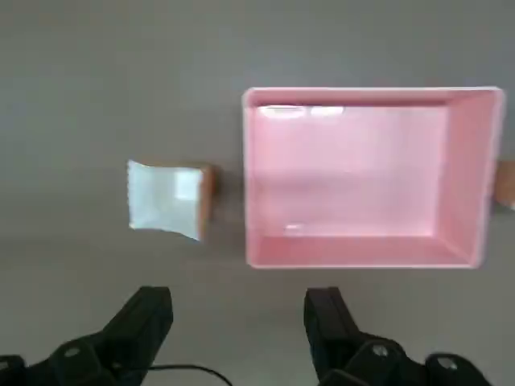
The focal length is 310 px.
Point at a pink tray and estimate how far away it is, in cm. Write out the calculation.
Location: (471, 181)
Edge pixels: (245, 178), (493, 177)
Apparent size = sqrt((493 - 245)^2 + (178 - 177)^2) = 248 px
Physical size ≈ 32.4 cm
Depth = focal length * physical size / apparent size = 310 * 32.4 / 248 = 40.5 cm
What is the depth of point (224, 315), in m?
0.563
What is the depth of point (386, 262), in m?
0.429
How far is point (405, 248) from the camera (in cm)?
48.2
